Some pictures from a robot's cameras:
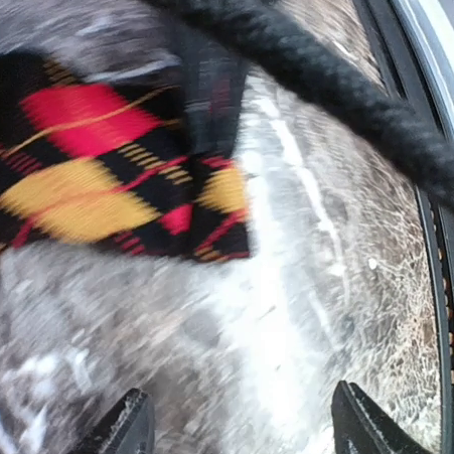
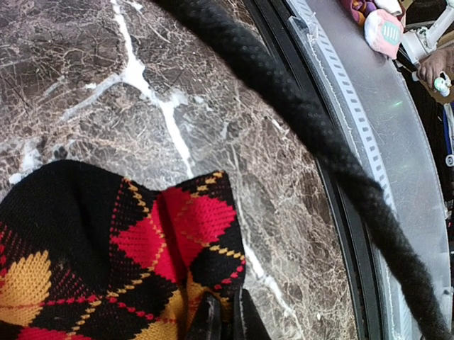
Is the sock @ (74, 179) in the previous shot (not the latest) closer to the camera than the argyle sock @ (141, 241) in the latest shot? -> Nope
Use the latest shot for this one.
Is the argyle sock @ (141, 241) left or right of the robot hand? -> left
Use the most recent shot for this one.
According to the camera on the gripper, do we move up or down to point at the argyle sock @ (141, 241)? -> up
